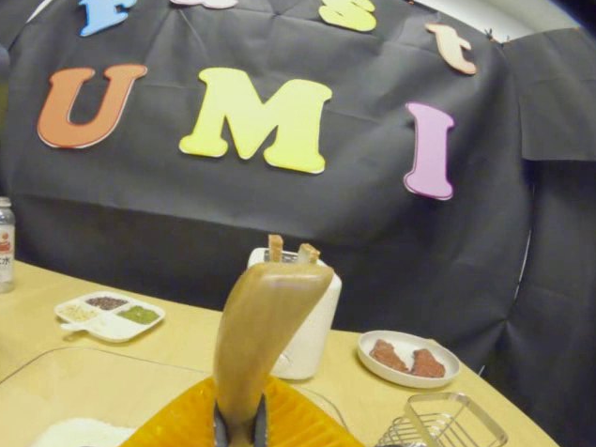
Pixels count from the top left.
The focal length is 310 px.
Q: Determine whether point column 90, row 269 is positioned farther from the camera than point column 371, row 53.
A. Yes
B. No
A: B
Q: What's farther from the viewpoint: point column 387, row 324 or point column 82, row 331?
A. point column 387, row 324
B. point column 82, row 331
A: A
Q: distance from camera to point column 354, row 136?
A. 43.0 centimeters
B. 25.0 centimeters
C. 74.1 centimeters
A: C
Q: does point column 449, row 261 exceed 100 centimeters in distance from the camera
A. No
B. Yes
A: A
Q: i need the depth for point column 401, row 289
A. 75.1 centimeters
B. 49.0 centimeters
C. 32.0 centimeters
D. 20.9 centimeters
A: A
